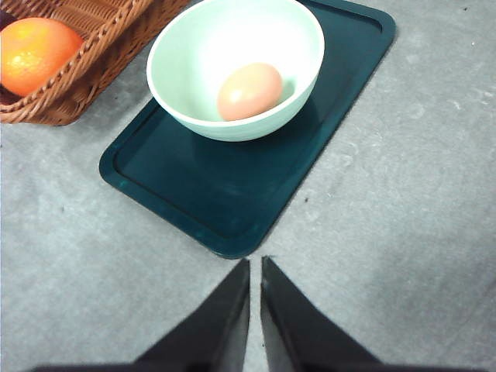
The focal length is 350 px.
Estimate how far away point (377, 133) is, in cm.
28.3
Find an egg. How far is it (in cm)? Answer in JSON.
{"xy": [250, 92], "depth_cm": 26.7}
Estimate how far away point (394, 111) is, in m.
0.289
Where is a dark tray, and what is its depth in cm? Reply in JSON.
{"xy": [222, 191], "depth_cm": 27.9}
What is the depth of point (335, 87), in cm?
30.6
